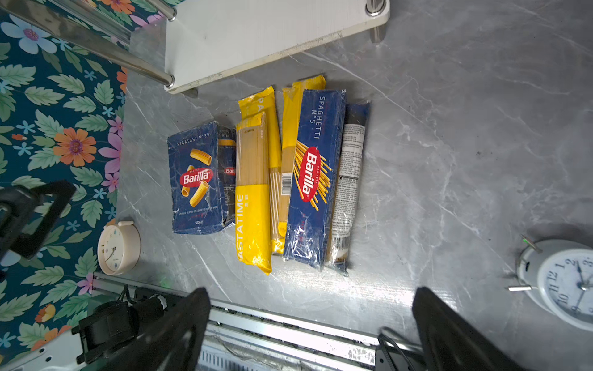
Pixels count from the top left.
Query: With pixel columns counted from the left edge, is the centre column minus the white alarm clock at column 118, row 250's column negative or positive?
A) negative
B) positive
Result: B) positive
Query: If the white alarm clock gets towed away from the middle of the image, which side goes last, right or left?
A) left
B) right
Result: B) right
